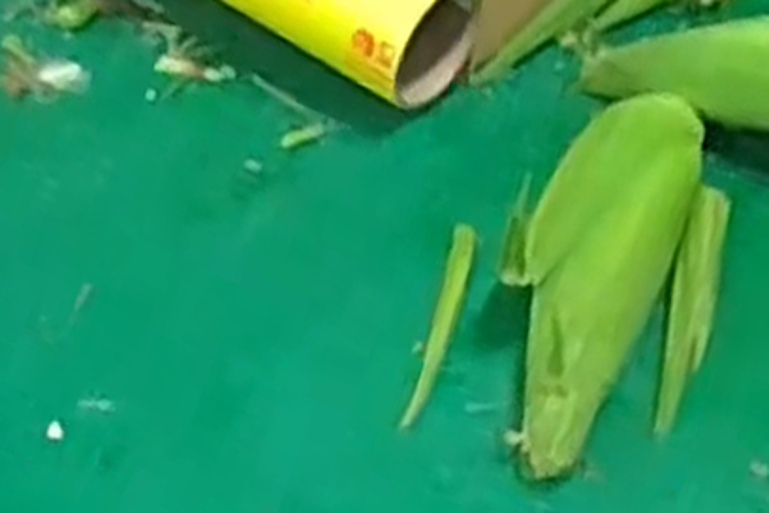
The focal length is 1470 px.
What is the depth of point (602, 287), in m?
0.715
